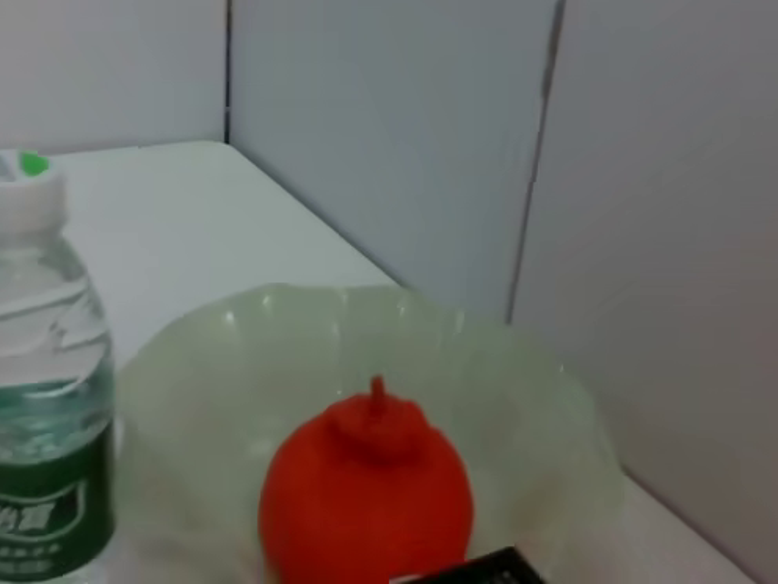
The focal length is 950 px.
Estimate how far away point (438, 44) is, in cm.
55.6
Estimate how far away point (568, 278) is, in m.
0.491
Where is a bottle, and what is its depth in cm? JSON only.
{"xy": [25, 410], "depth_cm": 31.6}
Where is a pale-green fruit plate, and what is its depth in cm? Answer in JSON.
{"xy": [543, 421], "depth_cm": 43.9}
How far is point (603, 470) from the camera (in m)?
0.391
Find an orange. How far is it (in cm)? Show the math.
Position in the image: (367, 496)
Endpoints: (259, 509), (462, 461)
Size in pixels = √((462 − 259)² + (509 − 461)²) = 209 px
Physical size ≈ 8.4 cm
Distance from the camera = focal length × physical size ÷ size in pixels = 950 × 8.4 ÷ 209 = 38.2 cm
